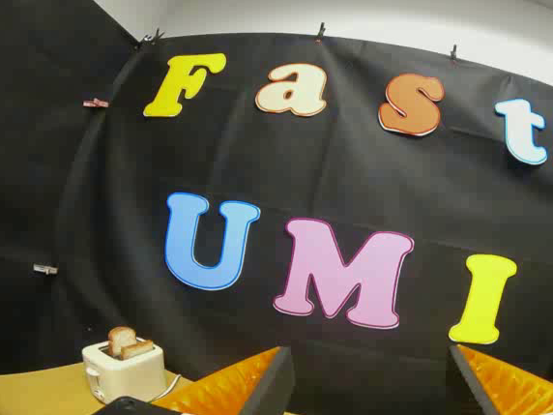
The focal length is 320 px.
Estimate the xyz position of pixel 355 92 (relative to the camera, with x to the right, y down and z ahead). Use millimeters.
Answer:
(216, -401, 881)

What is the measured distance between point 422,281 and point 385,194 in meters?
0.27

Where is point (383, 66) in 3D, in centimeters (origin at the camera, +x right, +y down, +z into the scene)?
(30.5, -52.5, 88.1)

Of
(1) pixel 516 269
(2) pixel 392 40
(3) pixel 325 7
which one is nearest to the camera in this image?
(1) pixel 516 269

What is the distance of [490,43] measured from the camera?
94.6cm

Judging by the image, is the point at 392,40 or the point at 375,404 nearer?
the point at 375,404

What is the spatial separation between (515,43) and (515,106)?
0.58m

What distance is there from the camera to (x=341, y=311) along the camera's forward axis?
74.7 centimetres

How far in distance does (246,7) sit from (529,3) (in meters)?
1.55

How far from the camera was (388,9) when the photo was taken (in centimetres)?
111.4

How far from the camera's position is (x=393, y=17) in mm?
1093

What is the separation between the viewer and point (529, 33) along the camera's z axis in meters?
0.91

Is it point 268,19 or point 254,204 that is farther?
point 268,19

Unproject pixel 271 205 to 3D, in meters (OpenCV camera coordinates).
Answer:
(-0.016, -0.006, 0.865)

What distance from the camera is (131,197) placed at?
1032 mm

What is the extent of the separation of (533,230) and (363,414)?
0.76 meters

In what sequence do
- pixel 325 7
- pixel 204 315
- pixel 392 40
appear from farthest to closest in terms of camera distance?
pixel 325 7 → pixel 392 40 → pixel 204 315

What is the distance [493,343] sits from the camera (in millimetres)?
606

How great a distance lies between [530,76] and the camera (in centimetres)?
77.8

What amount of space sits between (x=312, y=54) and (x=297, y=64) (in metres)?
0.07

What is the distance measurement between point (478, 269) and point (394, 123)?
519mm

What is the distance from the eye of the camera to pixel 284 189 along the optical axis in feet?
2.83

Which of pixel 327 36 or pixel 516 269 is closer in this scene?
pixel 516 269
